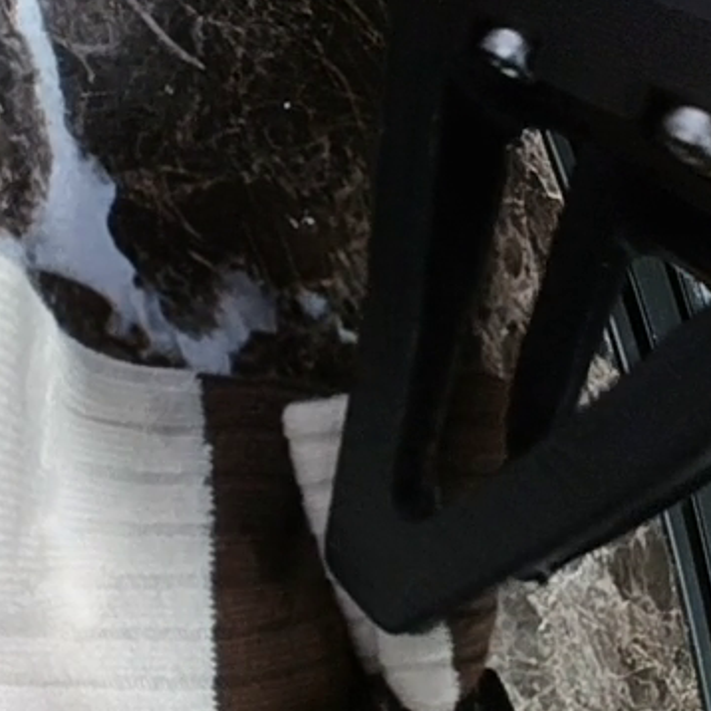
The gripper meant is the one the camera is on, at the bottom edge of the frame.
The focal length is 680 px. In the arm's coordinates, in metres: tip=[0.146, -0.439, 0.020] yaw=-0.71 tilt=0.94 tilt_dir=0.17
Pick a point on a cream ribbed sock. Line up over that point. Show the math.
Cream ribbed sock: at (8, 612)
Where the gripper would land: (396, 688)
Offset right in the picture ~ -0.059 m
Offset up in the picture ~ 0.015 m
Picture right, in the arm's axes = (cos(yaw), sin(yaw)) = (cos(-0.71), sin(-0.71)) = (0.758, -0.652)
Picture up, in the arm's axes = (-sin(yaw), cos(yaw)) = (0.652, 0.758)
Move = offset right * picture right + offset up * picture up = -0.059 * (0.758, -0.652) + 0.015 * (0.652, 0.758) = (-0.035, 0.050) m
Goal = tip + move = (0.146, -0.439) + (-0.035, 0.050) = (0.111, -0.389) m
Length of the move = sqrt((-0.035)**2 + 0.050**2) = 0.061 m
Lined up before moving (within 0.02 m)? 0.061 >= 0.02, so no
